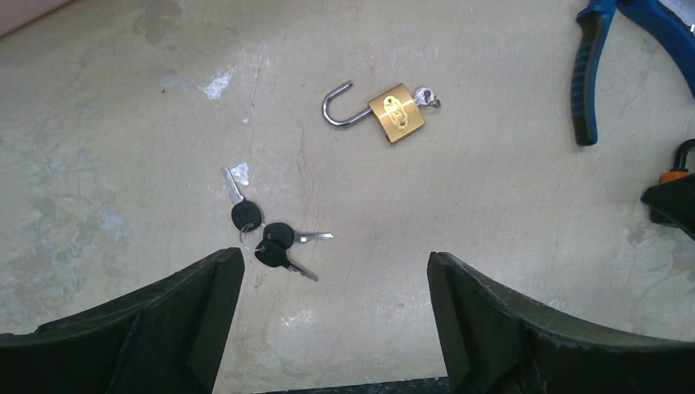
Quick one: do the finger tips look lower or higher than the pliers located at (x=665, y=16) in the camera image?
lower
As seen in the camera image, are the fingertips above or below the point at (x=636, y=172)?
below
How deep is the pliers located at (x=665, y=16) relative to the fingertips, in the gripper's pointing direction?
19.6 cm
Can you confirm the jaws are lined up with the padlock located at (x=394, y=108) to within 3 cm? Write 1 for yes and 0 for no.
0
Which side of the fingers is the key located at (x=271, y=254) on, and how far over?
left 5.5 cm
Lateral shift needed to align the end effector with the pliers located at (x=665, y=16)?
right 24.4 cm
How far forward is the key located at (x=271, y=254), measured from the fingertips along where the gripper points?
7.1 cm
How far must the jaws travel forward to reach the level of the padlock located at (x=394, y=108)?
14.8 cm
